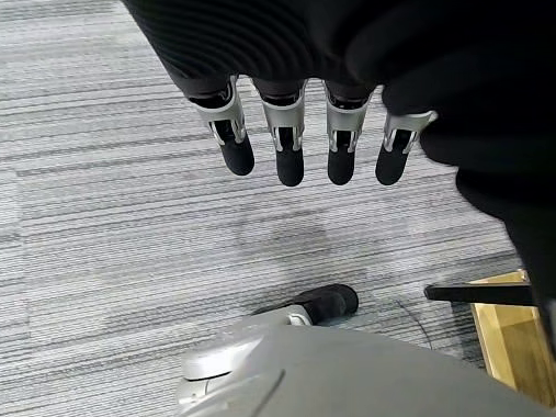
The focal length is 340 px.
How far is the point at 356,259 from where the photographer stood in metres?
0.606

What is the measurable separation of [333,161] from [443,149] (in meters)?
0.125

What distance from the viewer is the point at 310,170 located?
643 mm

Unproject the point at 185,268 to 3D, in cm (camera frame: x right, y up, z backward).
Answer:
(-15.4, -10.2, -58.7)

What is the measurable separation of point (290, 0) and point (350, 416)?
0.356 feet

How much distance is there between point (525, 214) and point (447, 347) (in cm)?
63.2

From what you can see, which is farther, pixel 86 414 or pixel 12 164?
pixel 12 164

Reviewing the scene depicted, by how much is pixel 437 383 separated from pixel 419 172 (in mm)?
609

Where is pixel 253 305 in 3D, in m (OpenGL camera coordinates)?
(-0.041, -0.166, -0.576)

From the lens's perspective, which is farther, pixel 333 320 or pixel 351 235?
pixel 351 235

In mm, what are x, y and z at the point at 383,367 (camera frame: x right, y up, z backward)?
(39, -59, -120)

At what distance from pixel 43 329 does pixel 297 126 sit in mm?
586

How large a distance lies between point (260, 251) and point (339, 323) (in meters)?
0.185

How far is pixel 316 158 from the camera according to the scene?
0.650m

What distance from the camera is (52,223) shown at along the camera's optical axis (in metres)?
0.596

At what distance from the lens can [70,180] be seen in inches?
24.19

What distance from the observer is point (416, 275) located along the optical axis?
60.5 cm

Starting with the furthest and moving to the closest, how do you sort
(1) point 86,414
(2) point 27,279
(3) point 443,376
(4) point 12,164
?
(4) point 12,164
(2) point 27,279
(1) point 86,414
(3) point 443,376

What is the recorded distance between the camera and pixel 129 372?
1.781 feet

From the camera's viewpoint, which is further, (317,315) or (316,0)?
(317,315)

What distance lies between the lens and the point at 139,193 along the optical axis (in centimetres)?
61.5

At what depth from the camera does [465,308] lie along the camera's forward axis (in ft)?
1.948

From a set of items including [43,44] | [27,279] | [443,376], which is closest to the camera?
[443,376]
